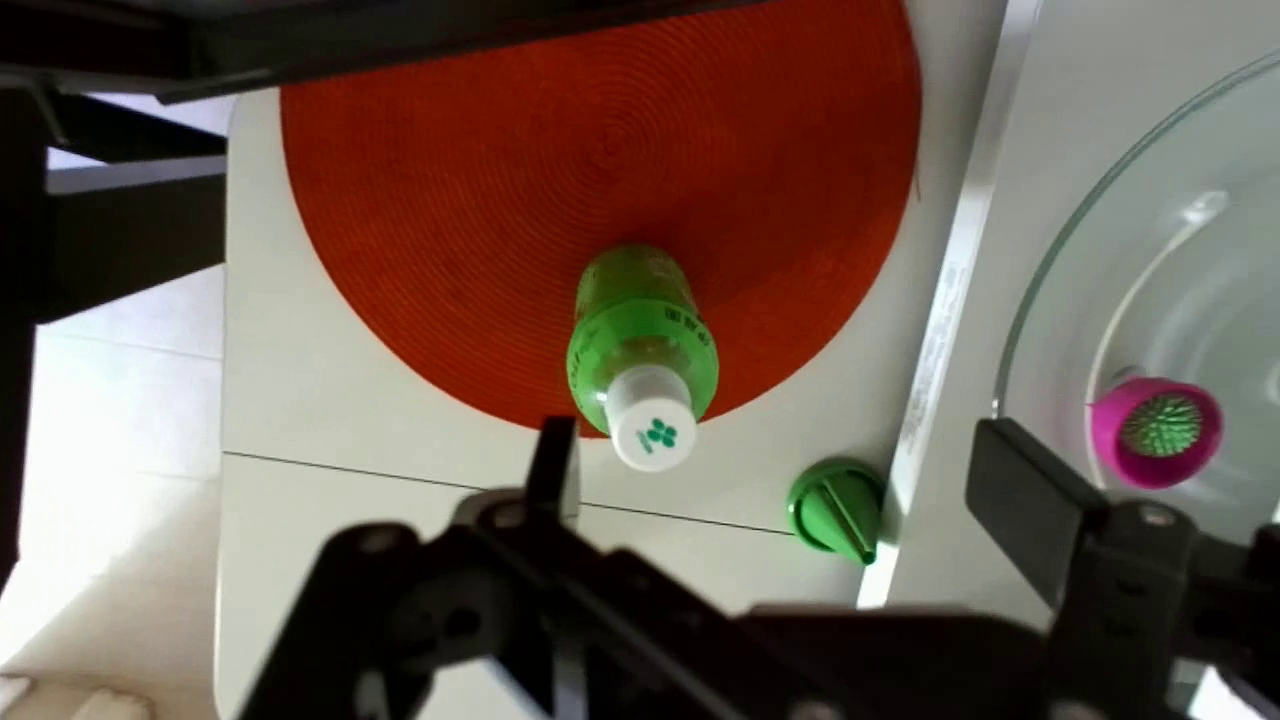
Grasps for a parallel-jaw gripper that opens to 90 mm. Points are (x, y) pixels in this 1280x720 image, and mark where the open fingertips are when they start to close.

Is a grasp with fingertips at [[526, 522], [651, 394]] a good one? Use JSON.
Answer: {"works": false, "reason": "finger_hits_object"}

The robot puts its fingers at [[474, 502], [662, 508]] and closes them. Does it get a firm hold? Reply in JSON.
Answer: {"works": false, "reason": "misses"}

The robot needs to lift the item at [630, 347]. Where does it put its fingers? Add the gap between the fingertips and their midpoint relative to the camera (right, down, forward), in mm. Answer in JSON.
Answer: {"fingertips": [[541, 403], [748, 388]], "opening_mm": 82, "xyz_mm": [1, 13, 290]}

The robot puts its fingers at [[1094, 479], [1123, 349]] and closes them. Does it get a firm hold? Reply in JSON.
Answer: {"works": true}

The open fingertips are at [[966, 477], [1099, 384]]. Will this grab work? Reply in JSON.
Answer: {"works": false, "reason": "finger_hits_object"}

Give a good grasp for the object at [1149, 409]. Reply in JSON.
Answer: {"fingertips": [[1082, 471], [1187, 357]]}

